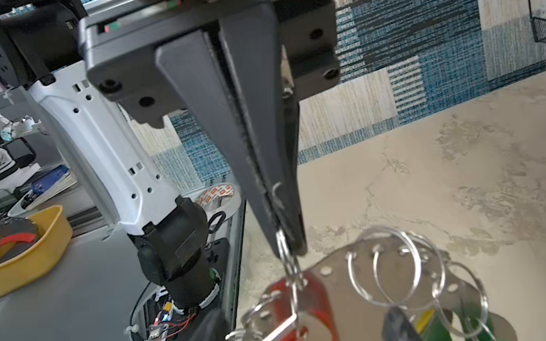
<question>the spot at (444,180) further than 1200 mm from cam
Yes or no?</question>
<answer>no</answer>
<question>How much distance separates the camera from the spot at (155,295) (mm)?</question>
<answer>586 mm</answer>
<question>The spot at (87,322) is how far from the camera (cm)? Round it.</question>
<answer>63 cm</answer>
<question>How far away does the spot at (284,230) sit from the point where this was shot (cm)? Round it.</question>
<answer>12 cm</answer>
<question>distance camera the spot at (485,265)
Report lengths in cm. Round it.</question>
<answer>41 cm</answer>
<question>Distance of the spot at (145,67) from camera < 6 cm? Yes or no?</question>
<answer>no</answer>
